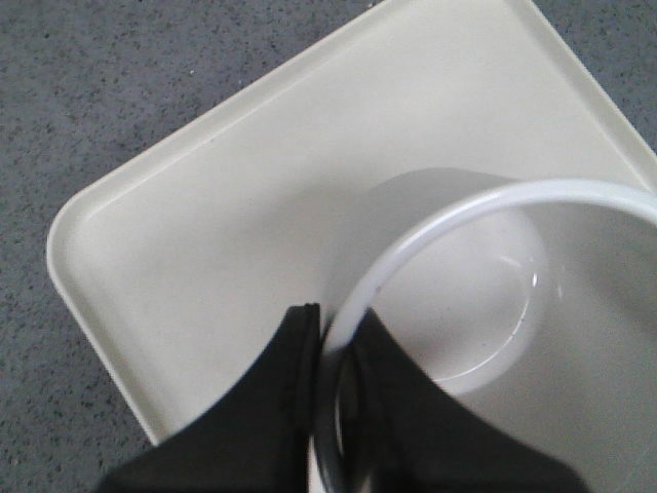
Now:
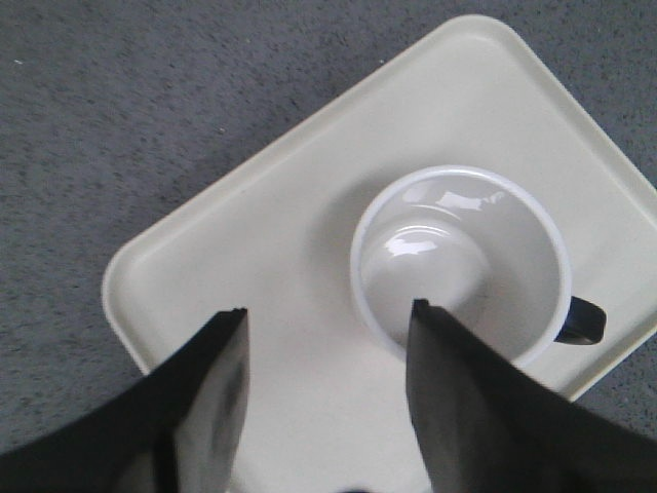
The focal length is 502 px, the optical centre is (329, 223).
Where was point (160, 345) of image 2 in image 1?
[111, 310]
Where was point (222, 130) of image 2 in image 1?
[192, 73]
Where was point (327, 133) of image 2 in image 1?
[311, 80]
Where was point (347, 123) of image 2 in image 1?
[334, 71]
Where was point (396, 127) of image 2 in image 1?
[389, 78]
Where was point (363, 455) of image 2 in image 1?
hidden
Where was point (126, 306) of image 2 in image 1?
[73, 264]
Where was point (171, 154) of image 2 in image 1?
[134, 97]
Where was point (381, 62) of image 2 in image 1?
[374, 5]
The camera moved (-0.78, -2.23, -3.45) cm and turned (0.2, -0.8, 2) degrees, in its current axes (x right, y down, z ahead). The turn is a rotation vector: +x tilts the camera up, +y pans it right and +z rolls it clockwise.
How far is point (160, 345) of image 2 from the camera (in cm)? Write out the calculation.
Same point in image 1: (111, 310)
Lens distortion: small
Without the rotation = (111, 310) rotated by (-0.2, 0.8, -2) degrees = (122, 319)
Shift in x = 122 − 160 = -38 px
Pixels from centre = 122 − 329 = -207 px
Depth = (focal length × move right − pixels from centre × move ahead) / shift = (502 × (-0.78) − (-207) × (-3.45)) / (-38) = (-391.56 − 714.15) / (-38) = -1105.71 / (-38) = 29.1 cm
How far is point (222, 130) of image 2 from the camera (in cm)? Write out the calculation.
Same point in image 1: (192, 73)
Lens distortion: small
Without the rotation = (192, 73) rotated by (-0.2, 0.8, -2) degrees = (195, 80)
Shift in y = 80 − 130 = -50 px
Pixels from centre = 80 − 223 = -143 px
Depth = (focal length × move down − pixels from centre × move ahead) / shift = (502 × (-2.23) − (-143) × (-3.45)) / (-50) = (-1119.46 − 493.35) / (-50) = -1612.81 / (-50) = 32.3 cm
